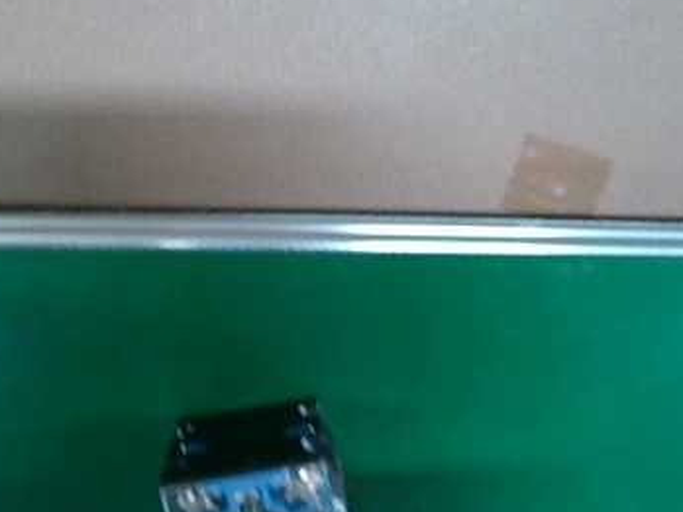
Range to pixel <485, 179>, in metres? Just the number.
0.227
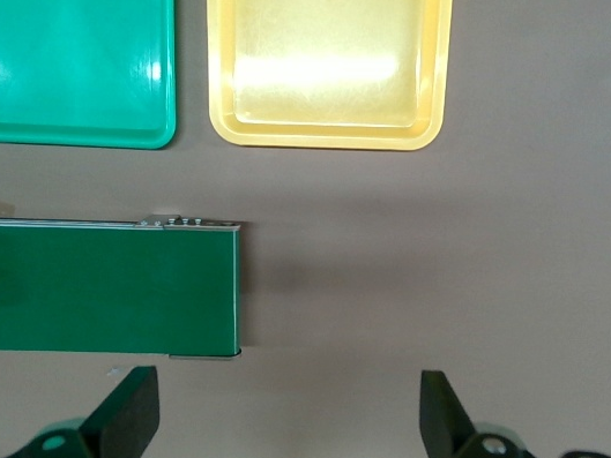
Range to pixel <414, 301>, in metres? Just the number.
0.575
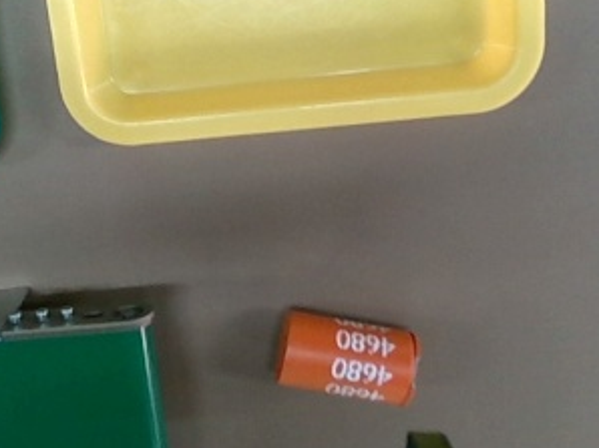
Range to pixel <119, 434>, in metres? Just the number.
0.438
